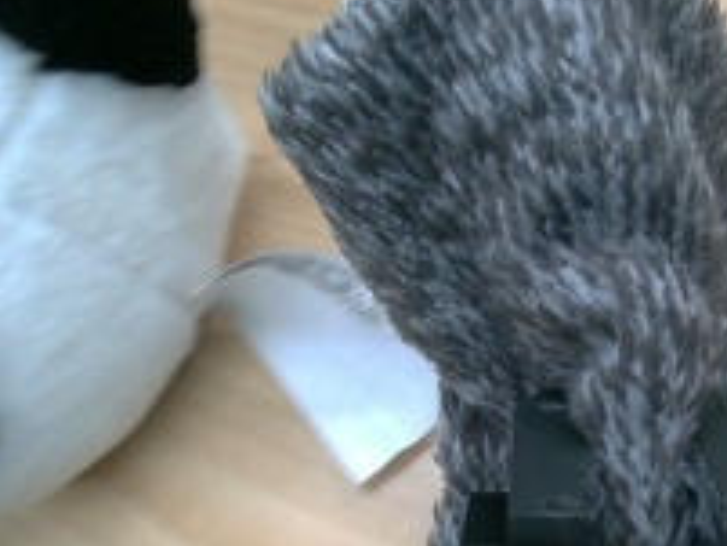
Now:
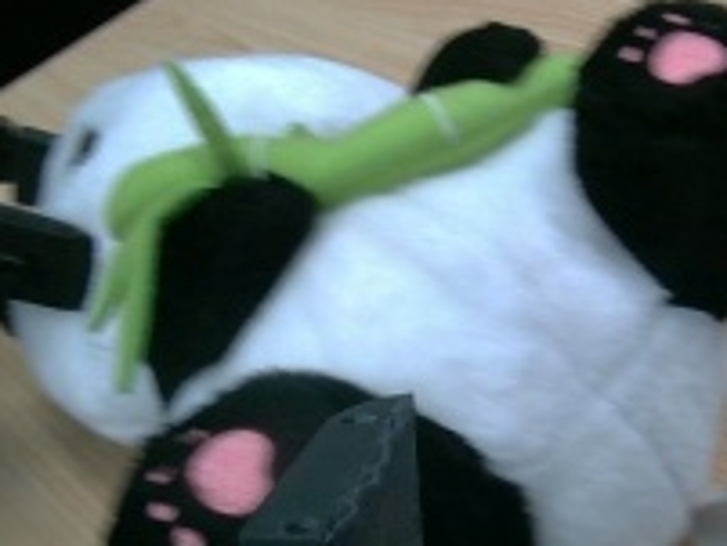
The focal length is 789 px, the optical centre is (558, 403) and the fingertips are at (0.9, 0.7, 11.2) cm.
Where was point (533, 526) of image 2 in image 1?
out of view
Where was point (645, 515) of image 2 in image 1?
[94, 312]
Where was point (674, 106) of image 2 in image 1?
out of view
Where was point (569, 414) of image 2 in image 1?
out of view
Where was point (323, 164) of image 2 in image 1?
out of view
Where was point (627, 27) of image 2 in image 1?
out of view
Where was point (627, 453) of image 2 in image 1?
[39, 248]
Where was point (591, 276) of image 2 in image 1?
out of view
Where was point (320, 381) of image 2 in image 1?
out of view
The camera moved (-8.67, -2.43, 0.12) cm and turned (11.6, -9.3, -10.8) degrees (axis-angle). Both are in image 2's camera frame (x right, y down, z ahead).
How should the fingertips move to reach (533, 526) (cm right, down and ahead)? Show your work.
Same point in image 1: out of view, so can't triangulate
Depth ≈ 16.1 cm
Right of the camera = (x - centre x) · depth / focal length = (533 - 558) · 16.1 / 789 = -0.5 cm
Down from the camera = (y - centre y) · depth / focal length = (526 - 403) · 16.1 / 789 = 2.5 cm
Offset = (right, down, depth) - fingertips = (-0.5, 2.5, 16.1) - (0.9, 0.7, 11.2) = (-1.4, 1.8, 4.9) cm
Between the fingers? no
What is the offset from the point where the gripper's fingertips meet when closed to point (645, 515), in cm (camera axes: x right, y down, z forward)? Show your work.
Same point in image 1: (94, 312)
Lens distortion: small
Without the rotation = (94, 312) rotated by (-11.6, 9.3, 10.8) degrees = (265, 406)
Shift in x = 265 - 645 = -380 px
Pixels from centre = 265 - 558 = -293 px
Depth = (focal length · move right - pixels from centre · move ahead) / shift = (789 · (-8.67) - (-293) · 0.12) / (-380) = (-6840.63 - (-35.16)) / (-380) = -6805.47 / (-380) = 17.9 cm
Right of the camera = (x - centre x) · depth / focal length = (645 - 558) · 17.9 / 789 = 2.0 cm
Down from the camera = (y - centre y) · depth / focal length = (515 - 403) · 17.9 / 789 = 2.5 cm
Offset = (right, down, depth) - fingertips = (2.0, 2.5, 17.9) - (0.9, 0.7, 11.2) = (1.1, 1.8, 6.7) cm
Between the fingers? no
